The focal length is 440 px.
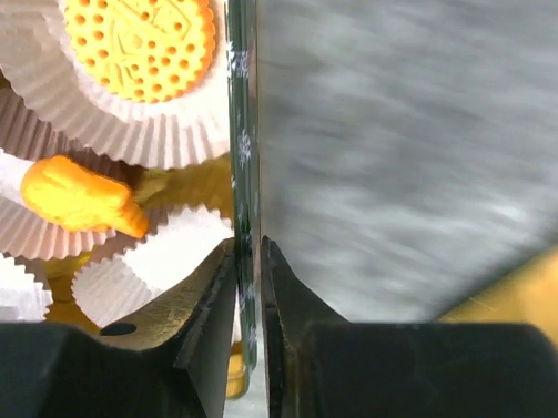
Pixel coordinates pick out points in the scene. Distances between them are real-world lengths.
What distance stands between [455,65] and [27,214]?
18.0 centimetres

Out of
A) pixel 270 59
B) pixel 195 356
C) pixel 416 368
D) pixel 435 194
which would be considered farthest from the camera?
pixel 435 194

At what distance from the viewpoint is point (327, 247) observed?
0.203m

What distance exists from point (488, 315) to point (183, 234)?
0.492 feet

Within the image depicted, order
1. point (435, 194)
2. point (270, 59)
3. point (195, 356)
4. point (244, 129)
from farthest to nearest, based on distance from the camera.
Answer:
point (435, 194) > point (270, 59) > point (244, 129) > point (195, 356)

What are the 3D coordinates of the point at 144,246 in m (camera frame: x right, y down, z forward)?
(-0.057, 0.016, 0.184)

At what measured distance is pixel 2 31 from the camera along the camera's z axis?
0.139 meters

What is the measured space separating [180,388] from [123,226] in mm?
121

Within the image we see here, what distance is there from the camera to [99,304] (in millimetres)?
197

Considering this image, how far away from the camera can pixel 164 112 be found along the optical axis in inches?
6.30

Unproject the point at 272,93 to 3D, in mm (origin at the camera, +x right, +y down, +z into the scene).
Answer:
(-3, -44, 164)

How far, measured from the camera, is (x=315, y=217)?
0.194m

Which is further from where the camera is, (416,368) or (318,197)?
(318,197)

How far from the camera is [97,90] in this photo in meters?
0.156

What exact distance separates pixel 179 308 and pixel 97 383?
0.048 meters

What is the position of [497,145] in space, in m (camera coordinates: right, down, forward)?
(0.085, -0.025, 0.171)

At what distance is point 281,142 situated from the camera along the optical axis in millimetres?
175

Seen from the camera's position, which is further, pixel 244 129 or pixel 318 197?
pixel 318 197

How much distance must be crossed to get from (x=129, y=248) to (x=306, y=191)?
0.080 metres

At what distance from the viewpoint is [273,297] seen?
3.70 inches

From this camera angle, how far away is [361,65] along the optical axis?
0.157 meters

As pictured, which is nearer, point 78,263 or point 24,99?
point 24,99
